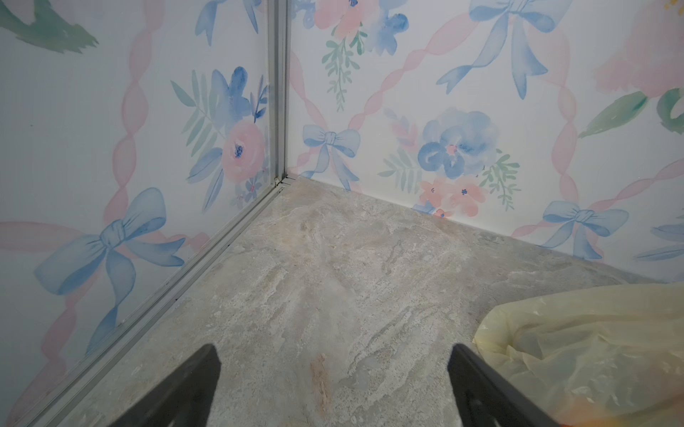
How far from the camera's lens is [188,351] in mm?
265

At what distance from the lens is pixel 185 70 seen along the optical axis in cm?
30.7

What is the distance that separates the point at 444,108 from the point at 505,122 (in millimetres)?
118

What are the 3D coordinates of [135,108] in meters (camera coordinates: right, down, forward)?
(-0.220, -0.112, 0.260)

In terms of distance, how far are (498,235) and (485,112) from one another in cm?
24.5

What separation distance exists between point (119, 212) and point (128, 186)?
3.0 cm

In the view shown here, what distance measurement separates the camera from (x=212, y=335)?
28.1cm

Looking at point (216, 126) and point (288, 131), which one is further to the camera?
point (288, 131)

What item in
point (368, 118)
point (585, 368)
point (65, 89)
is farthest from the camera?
point (368, 118)

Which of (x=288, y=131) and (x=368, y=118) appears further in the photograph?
(x=288, y=131)

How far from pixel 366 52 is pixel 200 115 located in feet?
1.061

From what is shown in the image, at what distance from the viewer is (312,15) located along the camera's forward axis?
45.4cm

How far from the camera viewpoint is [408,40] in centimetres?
43.9

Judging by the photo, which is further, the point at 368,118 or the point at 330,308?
the point at 368,118

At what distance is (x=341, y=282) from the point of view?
0.365m

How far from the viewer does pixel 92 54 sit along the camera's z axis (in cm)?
21.1

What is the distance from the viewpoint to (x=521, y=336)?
11.45 inches

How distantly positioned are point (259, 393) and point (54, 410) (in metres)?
0.191

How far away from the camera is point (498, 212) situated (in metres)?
0.550

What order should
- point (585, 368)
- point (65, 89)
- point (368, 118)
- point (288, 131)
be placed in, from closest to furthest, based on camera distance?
point (65, 89), point (585, 368), point (368, 118), point (288, 131)

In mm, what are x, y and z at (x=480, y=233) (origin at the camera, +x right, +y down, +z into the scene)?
(310, 32, 516)

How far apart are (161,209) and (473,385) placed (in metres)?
0.386

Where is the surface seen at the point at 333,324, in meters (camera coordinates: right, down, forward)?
(-0.004, 0.130, 0.312)
